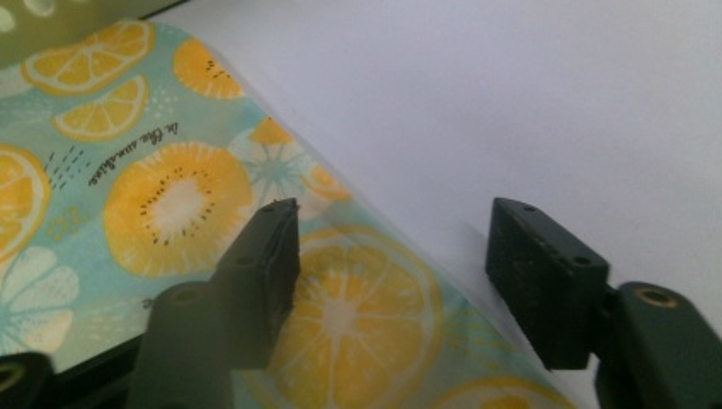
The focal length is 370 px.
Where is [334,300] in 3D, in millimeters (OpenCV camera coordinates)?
(-7, 25, 97)

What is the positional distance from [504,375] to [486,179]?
0.189 feet

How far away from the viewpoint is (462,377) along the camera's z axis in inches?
3.39

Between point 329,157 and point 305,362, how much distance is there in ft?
0.214

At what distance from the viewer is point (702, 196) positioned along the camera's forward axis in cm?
11.0

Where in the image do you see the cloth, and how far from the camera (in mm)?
[171,205], 114 mm

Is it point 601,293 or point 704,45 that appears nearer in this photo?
point 601,293

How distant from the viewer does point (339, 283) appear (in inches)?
3.89

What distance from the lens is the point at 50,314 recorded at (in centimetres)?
9.9

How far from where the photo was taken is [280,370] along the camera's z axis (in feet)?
0.291

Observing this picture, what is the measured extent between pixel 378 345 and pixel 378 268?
0.065ft

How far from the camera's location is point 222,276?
6.5 centimetres

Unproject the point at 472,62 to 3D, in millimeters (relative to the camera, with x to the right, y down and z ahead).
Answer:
(44, -56, 146)

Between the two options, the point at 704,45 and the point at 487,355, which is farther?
the point at 704,45

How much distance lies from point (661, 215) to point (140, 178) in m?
0.161

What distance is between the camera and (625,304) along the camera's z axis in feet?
0.192

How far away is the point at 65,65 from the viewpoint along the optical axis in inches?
5.63
